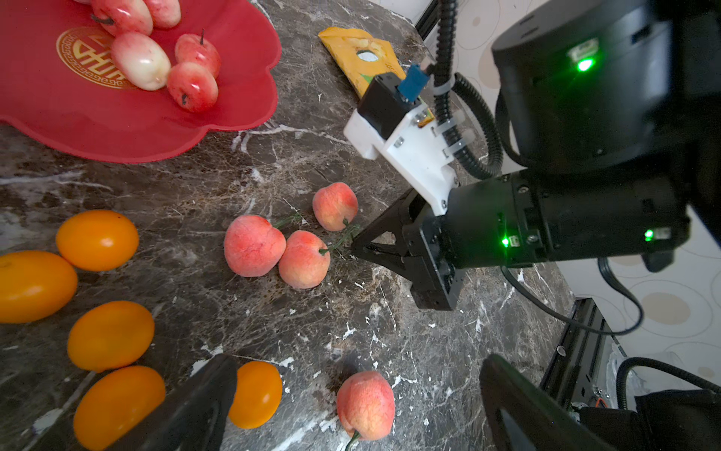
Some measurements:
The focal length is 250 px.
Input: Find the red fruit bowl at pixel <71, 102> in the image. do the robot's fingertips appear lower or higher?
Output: lower
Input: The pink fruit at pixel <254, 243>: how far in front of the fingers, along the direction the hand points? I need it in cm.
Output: 8.7
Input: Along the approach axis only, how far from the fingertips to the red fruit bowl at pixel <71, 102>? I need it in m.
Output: 0.134
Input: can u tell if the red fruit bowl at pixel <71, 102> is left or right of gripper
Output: left
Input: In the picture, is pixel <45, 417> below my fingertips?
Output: yes
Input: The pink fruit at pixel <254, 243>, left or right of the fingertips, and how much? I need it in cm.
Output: left: 7.0
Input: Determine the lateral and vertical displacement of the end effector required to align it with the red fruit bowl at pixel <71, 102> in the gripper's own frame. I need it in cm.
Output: left: 20.2 and up: 8.0
